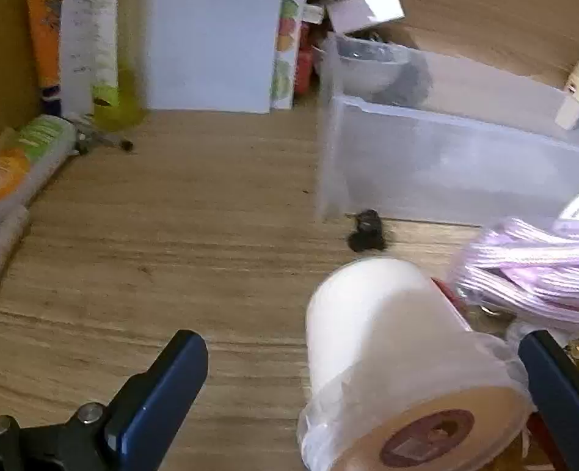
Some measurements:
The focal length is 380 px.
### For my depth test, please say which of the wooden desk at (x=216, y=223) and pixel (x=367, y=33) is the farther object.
Pixel (x=367, y=33).

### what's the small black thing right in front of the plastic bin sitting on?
the wooden surface

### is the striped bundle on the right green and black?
no, it's light purple and white

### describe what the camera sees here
A gripper's dark fingers reach toward a white cylindrical item with a clear rim on a wooden surface, with a translucent plastic bin, a purple and white striped bundle and assorted packages around it.

